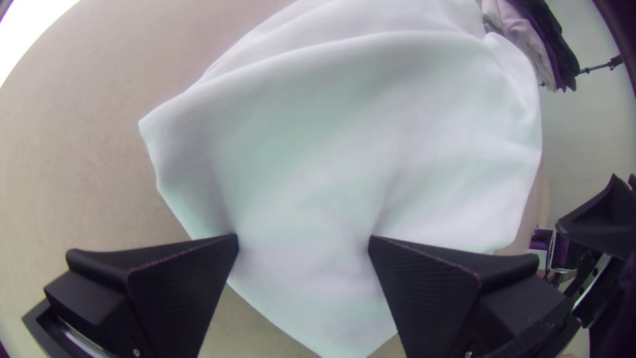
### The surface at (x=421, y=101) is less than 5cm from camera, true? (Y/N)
N

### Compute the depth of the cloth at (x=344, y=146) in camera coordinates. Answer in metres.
About 0.115m.

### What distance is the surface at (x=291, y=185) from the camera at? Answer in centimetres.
Looks like 11.3cm.

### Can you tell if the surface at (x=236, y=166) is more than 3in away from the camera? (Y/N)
Y

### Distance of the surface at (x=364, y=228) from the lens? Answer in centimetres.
Estimated at 11.6cm.

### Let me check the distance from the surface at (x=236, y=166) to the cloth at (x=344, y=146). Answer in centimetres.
Around 5.6cm.

